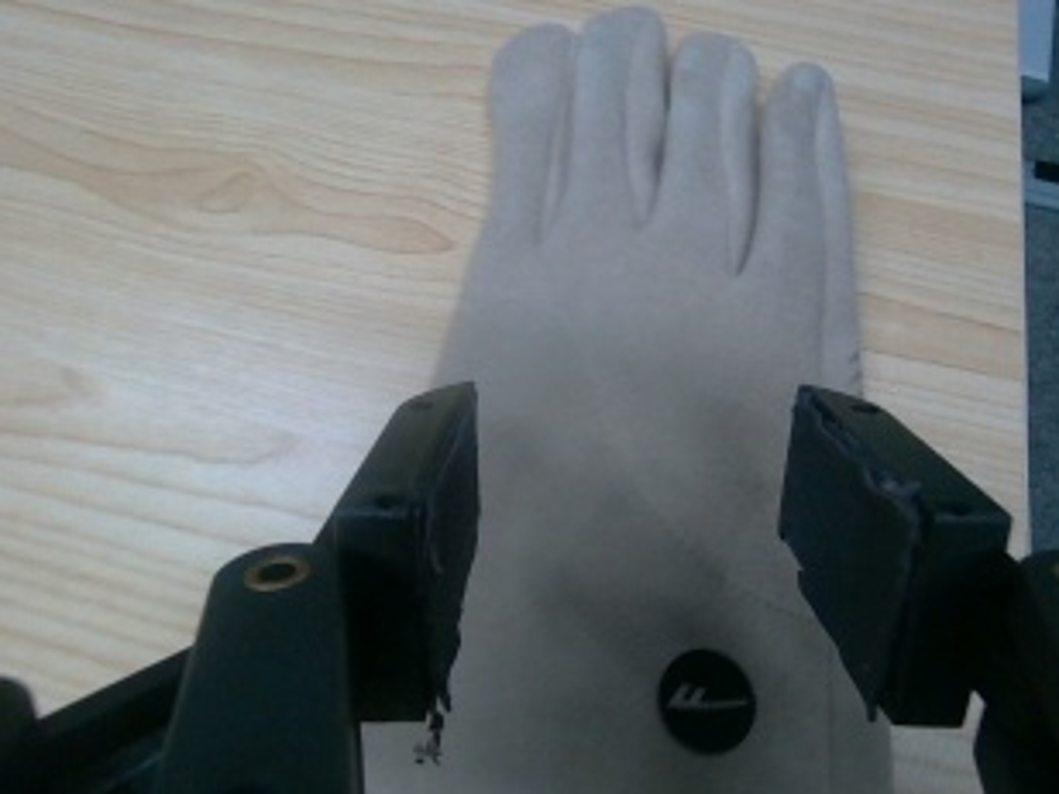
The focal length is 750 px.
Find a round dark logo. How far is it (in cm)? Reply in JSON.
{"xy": [703, 696], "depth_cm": 11.5}
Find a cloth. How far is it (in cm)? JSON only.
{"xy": [658, 311], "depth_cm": 14.7}
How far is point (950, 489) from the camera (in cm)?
7.4
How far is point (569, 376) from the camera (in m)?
0.135
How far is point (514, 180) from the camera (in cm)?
17.1
